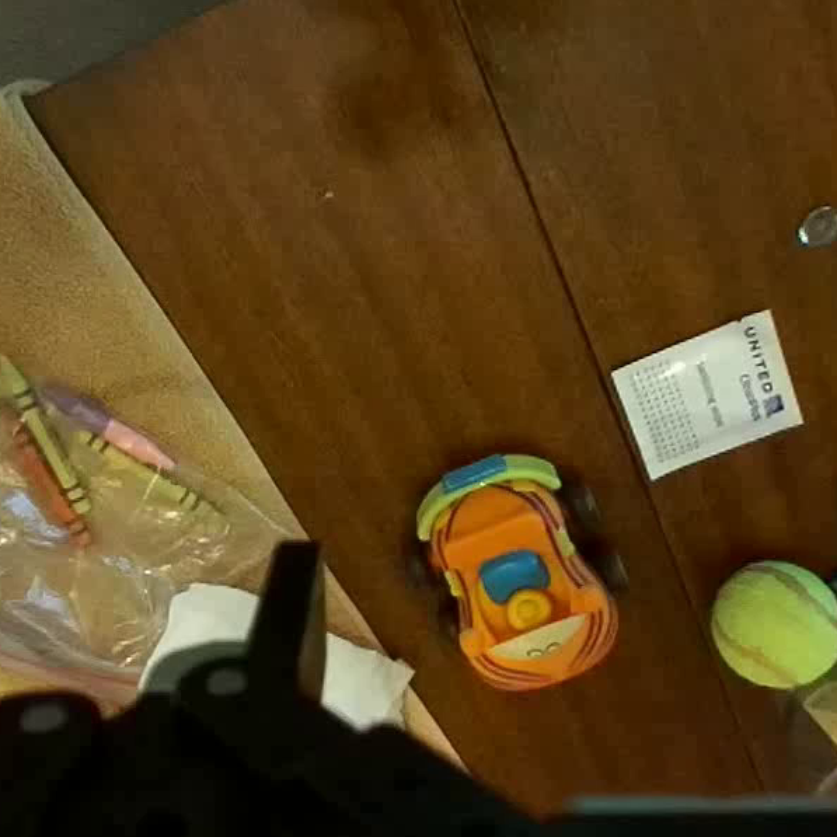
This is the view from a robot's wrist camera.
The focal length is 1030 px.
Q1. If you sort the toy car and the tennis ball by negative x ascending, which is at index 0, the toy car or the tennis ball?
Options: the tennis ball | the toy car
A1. the tennis ball

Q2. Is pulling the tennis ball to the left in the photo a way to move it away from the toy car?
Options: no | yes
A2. no

